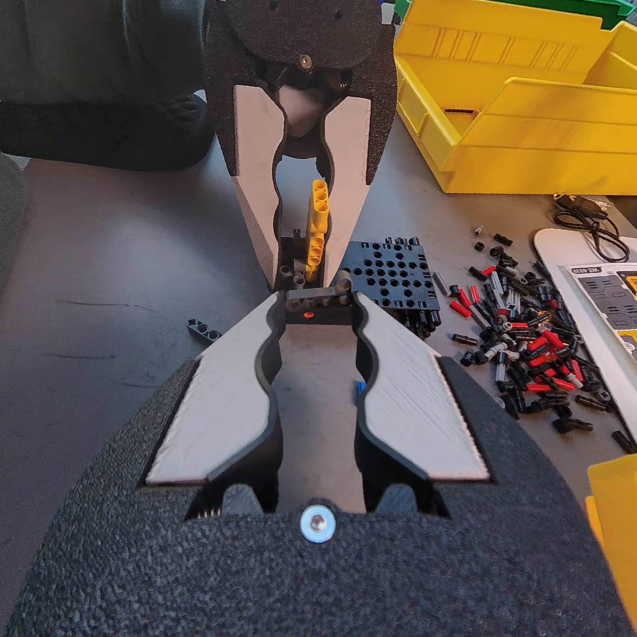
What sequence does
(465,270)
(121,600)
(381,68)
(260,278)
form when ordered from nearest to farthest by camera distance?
(121,600)
(381,68)
(260,278)
(465,270)

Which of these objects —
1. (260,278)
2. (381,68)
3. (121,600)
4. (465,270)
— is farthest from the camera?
(465,270)

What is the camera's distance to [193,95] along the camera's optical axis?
0.32 m

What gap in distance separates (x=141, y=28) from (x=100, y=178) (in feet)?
0.37

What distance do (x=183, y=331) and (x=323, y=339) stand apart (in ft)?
0.29

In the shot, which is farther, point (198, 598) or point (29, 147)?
point (29, 147)

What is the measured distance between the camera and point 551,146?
11.00 inches

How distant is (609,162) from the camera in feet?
1.01

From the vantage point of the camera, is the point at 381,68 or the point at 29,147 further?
the point at 29,147

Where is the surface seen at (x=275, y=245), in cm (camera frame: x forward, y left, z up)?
(17.2, 2.3, 4.0)

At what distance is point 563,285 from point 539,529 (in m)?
0.27

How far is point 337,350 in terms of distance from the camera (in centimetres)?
20.0

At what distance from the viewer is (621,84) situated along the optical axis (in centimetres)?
38.4

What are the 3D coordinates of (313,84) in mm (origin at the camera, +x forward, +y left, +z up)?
(168, 2, 125)

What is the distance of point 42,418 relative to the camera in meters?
0.16

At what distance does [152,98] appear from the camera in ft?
0.88

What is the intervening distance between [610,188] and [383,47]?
34.3 cm

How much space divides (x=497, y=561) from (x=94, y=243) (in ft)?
0.90

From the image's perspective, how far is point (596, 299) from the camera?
24.5 cm

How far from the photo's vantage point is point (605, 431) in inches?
7.48

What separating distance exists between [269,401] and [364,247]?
0.541 feet

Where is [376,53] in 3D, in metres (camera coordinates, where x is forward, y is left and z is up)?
(0.157, -0.029, 0.132)
